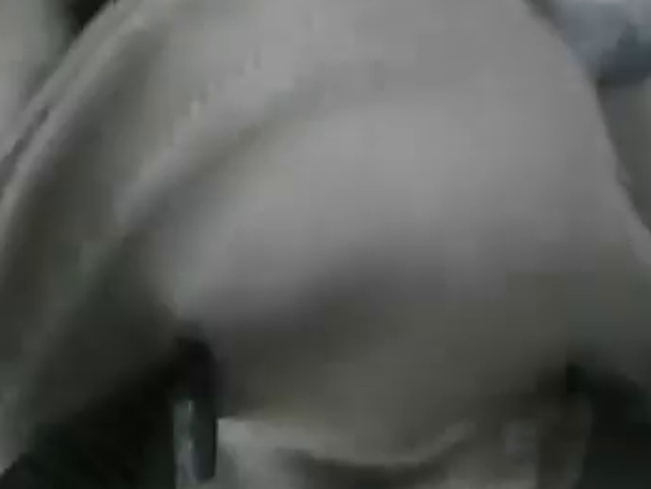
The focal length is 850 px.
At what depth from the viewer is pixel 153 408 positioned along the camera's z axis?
4.61 inches

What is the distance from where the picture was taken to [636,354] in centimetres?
12.7

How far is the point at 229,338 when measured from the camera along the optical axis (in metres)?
0.128

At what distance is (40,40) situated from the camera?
11.3 centimetres

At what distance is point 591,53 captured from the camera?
12.7 centimetres

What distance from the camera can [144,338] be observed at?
129 millimetres
